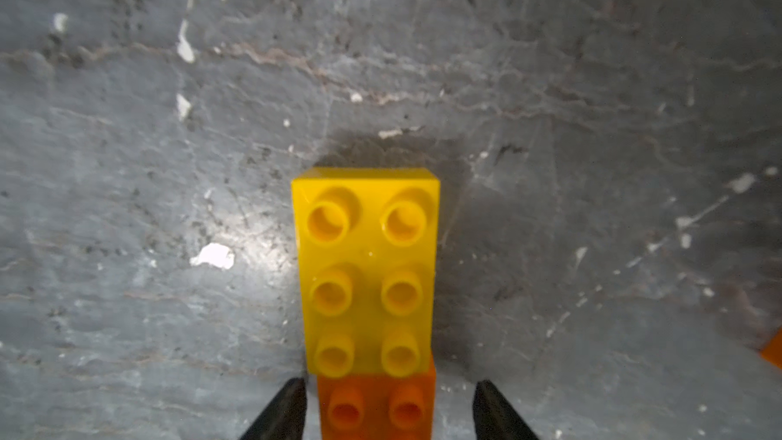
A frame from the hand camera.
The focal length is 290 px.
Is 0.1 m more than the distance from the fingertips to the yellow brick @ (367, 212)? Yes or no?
yes

